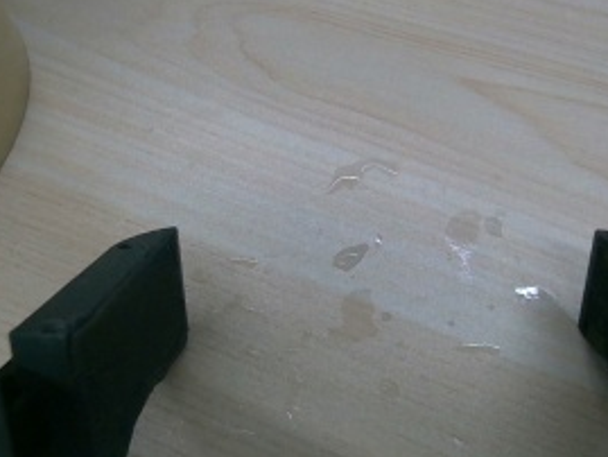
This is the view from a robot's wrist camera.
Question: Given the point at <595, 123> and the point at <478, 351>, return the one farther from the camera. Tell me briefly.
Answer: The point at <595, 123>, it's more distant.

Question: Find the distance between the point at <166, 440> and the camera. Tell me briefly.
Answer: Somewhere near 9.5 cm.

Question: Checking: how far is the point at <154, 444> from my camera right now? Tell me briefly.
Answer: Close to 9.4 cm.

Question: What's the depth of the point at <202, 326> in this frame? Tell me briefly.
Answer: Around 10.5 cm.

Question: How far back from the lens is the point at <369, 333>? Tell me briefly.
Answer: Roughly 10.1 cm.

Question: I need to know: is the point at <240, 195> over 20 cm from the camera?
Answer: Nope

Question: I'd like to know the distance between the point at <202, 326> and the point at <240, 195>. Tell me briefly.
Answer: Approximately 3.2 cm.

